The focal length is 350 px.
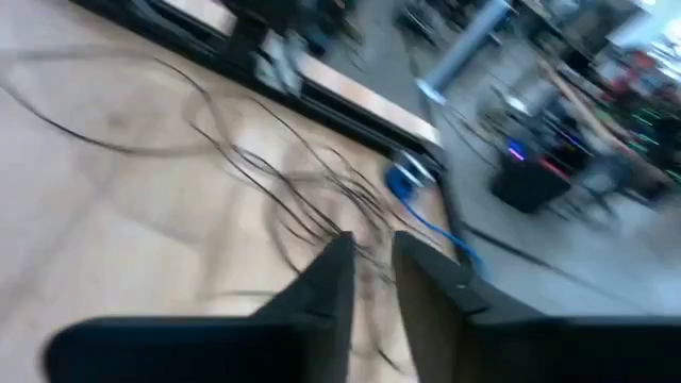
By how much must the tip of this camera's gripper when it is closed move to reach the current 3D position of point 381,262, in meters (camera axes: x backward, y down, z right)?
(-0.292, 0.068, 0.039)

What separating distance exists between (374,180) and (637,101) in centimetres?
345.5

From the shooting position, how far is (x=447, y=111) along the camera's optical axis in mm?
3235

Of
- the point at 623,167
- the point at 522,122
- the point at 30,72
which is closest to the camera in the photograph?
the point at 30,72

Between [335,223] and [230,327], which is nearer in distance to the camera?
[230,327]

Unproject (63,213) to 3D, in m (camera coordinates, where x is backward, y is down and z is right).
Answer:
(-0.256, 0.019, -0.209)

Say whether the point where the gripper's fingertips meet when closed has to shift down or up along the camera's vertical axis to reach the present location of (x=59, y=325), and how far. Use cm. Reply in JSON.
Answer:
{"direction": "down", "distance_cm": 6.8}

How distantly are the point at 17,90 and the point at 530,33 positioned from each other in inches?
194.61

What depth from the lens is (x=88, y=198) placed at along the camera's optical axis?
0.895ft

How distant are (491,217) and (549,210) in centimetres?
97.1

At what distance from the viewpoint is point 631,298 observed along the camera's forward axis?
277.6 centimetres

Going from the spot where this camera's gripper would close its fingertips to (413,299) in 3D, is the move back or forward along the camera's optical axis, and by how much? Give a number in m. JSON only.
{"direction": "back", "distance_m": 0.032}

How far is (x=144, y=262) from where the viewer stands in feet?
0.871

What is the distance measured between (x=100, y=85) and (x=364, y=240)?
32.7 cm

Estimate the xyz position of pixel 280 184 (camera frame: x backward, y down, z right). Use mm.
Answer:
(-393, -5, -67)

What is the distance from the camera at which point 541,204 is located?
268.3cm

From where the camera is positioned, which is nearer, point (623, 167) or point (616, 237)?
point (623, 167)

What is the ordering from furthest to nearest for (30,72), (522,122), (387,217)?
(522,122), (387,217), (30,72)

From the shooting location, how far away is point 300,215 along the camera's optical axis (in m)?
0.381

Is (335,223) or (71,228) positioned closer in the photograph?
(71,228)

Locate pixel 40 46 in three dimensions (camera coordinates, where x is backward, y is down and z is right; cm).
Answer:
(-33.7, -14.1, -29.7)

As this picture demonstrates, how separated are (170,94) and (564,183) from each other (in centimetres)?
284.6

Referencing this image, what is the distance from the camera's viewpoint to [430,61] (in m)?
3.722

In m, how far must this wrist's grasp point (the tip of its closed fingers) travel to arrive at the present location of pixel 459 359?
0.056

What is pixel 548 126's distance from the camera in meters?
3.037

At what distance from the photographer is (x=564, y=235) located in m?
2.882

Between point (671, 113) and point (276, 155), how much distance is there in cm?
359.0
